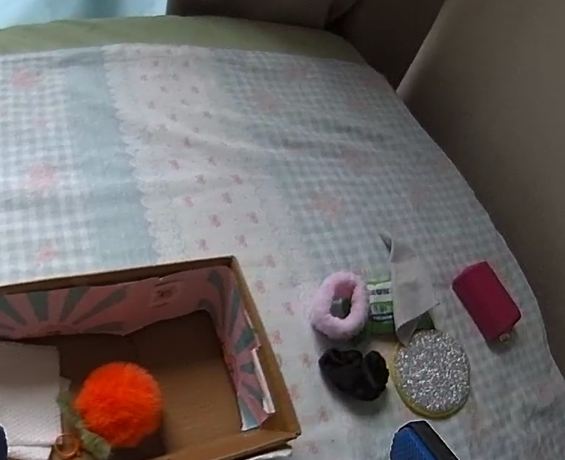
**Question:** Tell me the distance from the viewpoint to the point at <401, 175>. Reply in plain English.
**Answer:** The distance between the lens and the point at <401, 175> is 27.8 inches.

**Question:** From the camera, how far is the point at <121, 47>? Reply in plain English.
**Answer:** The camera is separated from the point at <121, 47> by 26.3 inches.

**Question:** Measure the straight-line distance from the point at <401, 175> to the point at <334, 87>. Reply in plain English.
**Answer:** Between the point at <401, 175> and the point at <334, 87>, the distance is 8.0 inches.

**Question:** Could you check if the point at <334, 87> is closer to the camera than 50 inches?
**Answer:** Yep.

**Question:** is the point at <356, 75> further away than 20 inches from cam
**Answer:** Yep.

**Question:** Range to the point at <445, 85>? Reply in plain English.
**Answer:** The depth at the point at <445, 85> is 37.6 inches.

**Question:** What's the distance to the point at <525, 407> from the camera position? Reply in plain English.
**Answer:** Measured from the camera, the point at <525, 407> is 20.9 inches away.

